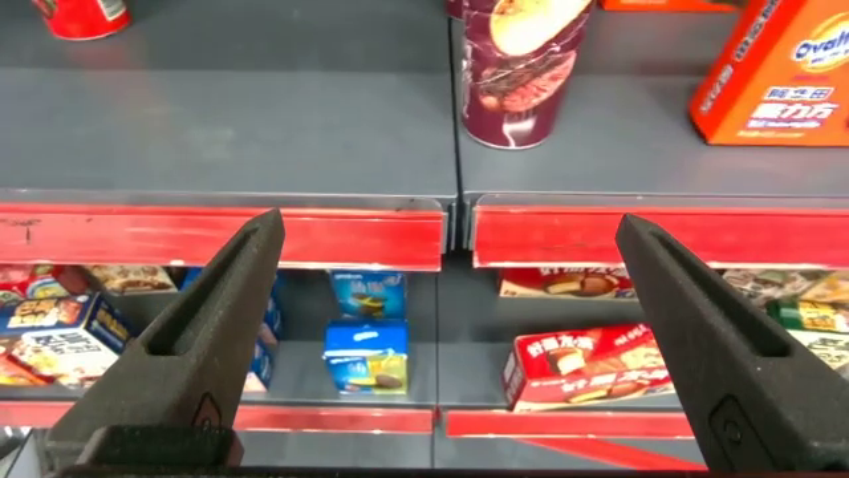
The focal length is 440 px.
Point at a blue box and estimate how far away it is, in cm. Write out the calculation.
Location: (364, 343)
Opposite edges: (324, 357), (406, 357)
Size in pixels = 406 - 324 = 82 px
Actual size ≈ 8.5 cm
Depth = focal length · actual size / size in pixels = 440 · 8.5 / 82 = 45.6 cm
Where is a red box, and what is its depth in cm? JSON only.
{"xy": [573, 367], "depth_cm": 48.7}
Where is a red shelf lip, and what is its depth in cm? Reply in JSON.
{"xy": [51, 233], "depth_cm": 25.8}
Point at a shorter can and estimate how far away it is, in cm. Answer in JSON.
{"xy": [84, 27], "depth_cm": 35.0}
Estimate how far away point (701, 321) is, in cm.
8.5
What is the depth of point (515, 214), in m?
0.26
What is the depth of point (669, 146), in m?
0.28
